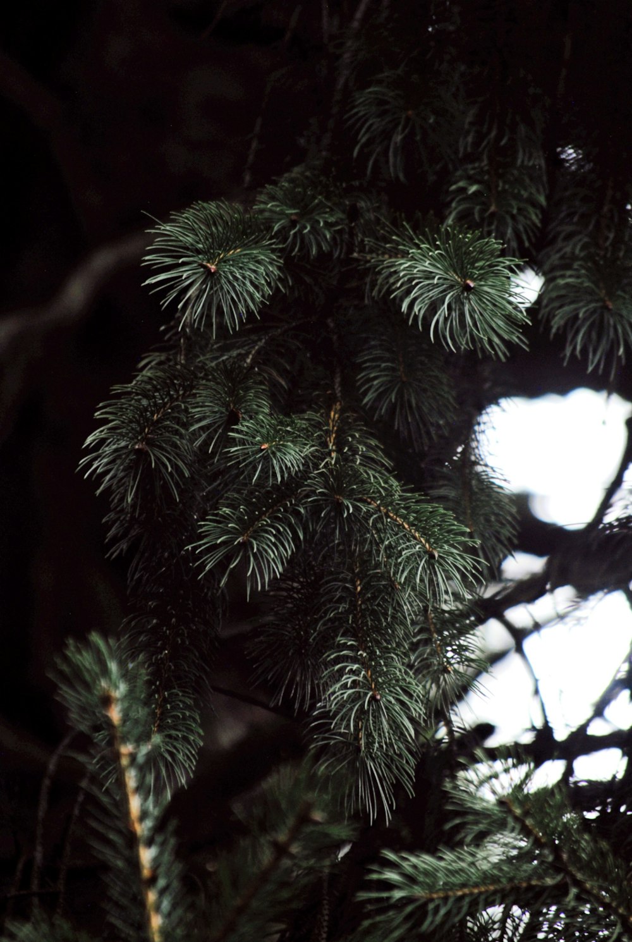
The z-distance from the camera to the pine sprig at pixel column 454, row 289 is 37.0cm.
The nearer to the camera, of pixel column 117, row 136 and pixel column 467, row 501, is pixel column 467, row 501.
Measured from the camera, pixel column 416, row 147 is 43.9cm away.
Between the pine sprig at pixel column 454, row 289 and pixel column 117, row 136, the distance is 24.9cm.
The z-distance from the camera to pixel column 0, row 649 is 49.7cm.
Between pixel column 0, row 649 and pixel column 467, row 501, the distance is 21.5cm.
